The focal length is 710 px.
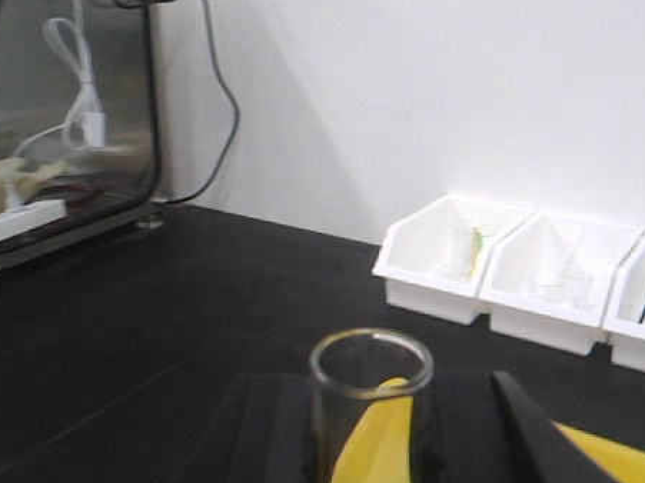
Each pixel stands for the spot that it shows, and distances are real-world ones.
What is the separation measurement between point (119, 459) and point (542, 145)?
718 mm

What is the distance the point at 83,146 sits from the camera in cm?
119.0

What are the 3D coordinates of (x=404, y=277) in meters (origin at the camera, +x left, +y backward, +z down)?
(-0.113, -0.966, 0.051)

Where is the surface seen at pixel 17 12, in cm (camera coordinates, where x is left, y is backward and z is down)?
(43.6, -104.9, -33.1)

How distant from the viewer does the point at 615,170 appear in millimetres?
987

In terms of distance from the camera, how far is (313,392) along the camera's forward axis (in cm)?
10.5

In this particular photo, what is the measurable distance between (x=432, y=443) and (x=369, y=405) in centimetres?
1.2

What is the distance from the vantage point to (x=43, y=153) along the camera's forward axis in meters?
1.133

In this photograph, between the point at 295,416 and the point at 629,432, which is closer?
the point at 295,416

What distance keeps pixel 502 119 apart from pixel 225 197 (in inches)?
23.85

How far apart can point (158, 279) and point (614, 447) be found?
72.2cm

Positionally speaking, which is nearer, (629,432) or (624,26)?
(629,432)

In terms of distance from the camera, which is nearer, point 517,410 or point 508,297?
point 517,410

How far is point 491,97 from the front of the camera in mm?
1060

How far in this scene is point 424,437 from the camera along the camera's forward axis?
98 mm

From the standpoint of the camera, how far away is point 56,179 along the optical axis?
1159mm

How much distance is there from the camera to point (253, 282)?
1.101m

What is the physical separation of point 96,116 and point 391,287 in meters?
0.580

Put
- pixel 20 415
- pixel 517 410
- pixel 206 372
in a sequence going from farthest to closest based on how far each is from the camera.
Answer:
pixel 206 372 > pixel 20 415 > pixel 517 410

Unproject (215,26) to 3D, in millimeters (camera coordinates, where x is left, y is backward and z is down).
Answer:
(197, -1321, -399)

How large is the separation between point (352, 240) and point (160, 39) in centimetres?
55.3

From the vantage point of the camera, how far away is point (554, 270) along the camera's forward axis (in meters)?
1.057

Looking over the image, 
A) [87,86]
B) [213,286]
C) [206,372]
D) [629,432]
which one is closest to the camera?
[629,432]
